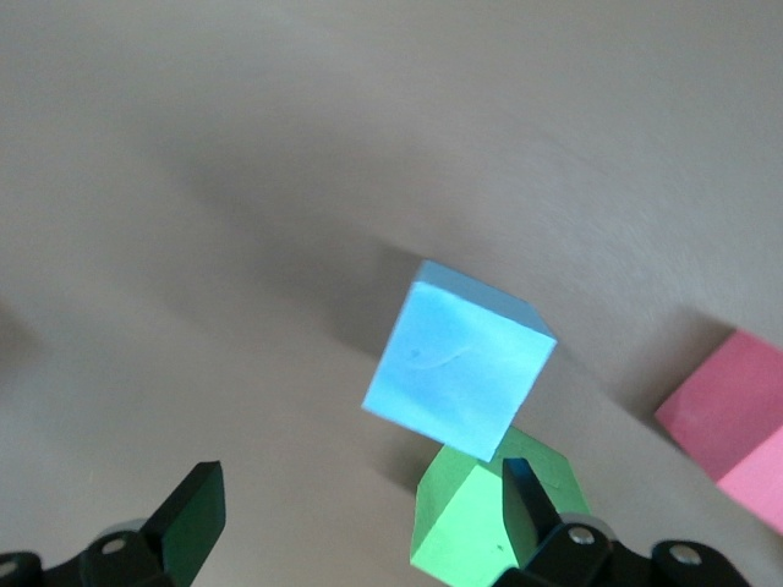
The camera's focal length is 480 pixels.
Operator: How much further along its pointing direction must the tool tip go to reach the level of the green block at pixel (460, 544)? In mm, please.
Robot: ~39mm
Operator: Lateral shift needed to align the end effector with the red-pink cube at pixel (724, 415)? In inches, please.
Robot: Right: 6.2in
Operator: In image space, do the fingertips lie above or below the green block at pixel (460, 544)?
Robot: Above
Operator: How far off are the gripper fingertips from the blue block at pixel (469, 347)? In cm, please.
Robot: ~6.1cm
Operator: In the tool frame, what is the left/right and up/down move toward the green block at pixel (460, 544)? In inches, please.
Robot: Right: 1.6in, then down: 2.2in
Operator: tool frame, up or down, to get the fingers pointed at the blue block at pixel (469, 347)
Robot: Up
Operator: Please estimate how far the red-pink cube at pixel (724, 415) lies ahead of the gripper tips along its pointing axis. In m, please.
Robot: ~0.042m
